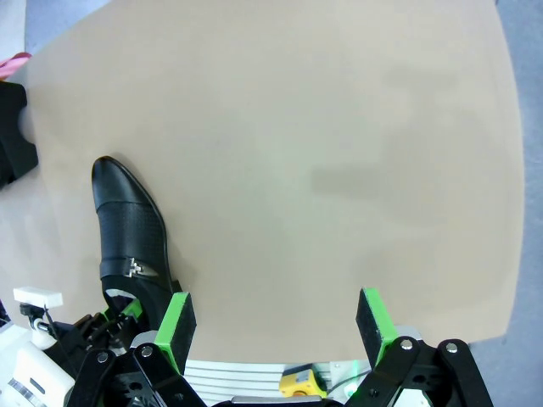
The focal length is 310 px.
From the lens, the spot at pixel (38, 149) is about 17.3 in away.
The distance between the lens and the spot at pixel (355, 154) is 13.2 in.
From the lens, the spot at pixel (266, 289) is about 16.0 in away.
